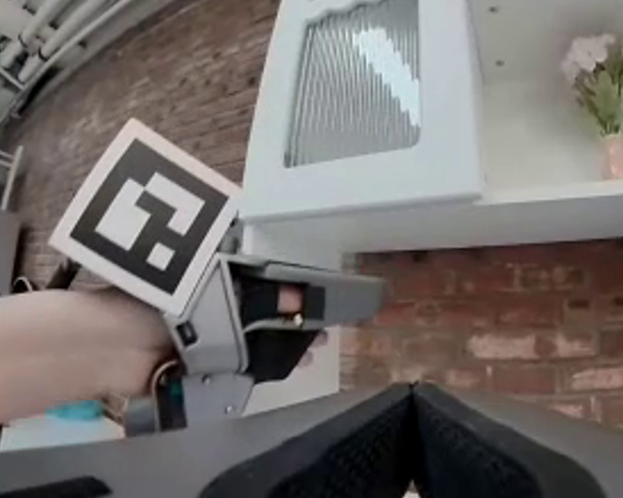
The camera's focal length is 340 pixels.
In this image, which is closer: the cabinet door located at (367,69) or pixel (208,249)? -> Pixel (208,249).
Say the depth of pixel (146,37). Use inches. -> About 61.0 in.
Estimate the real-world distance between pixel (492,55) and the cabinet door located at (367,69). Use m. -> About 0.254 m.
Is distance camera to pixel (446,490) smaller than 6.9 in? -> Yes.
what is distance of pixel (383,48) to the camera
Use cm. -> About 38.7 cm.
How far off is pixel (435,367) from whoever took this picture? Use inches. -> About 23.1 in.
